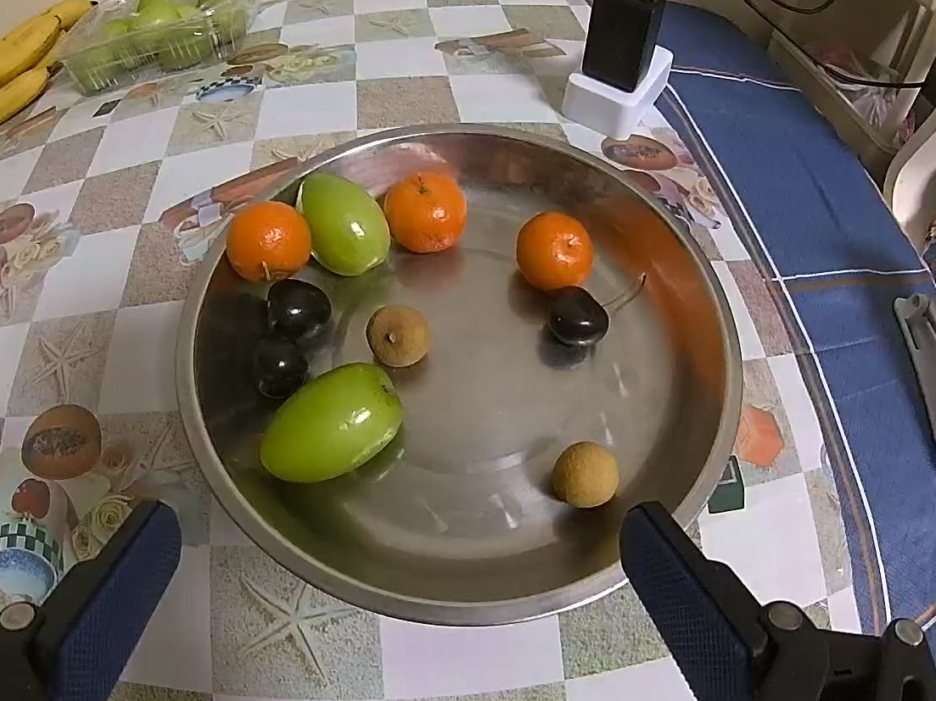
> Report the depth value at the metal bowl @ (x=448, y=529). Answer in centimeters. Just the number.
19.3
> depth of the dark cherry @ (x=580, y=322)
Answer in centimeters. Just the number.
21.2
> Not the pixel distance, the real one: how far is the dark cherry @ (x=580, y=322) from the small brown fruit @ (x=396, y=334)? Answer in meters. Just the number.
0.078
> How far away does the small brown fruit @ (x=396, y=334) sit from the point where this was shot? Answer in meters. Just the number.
0.211
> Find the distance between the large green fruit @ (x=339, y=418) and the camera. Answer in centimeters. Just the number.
18.5
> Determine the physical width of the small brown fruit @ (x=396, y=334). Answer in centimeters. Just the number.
2.5
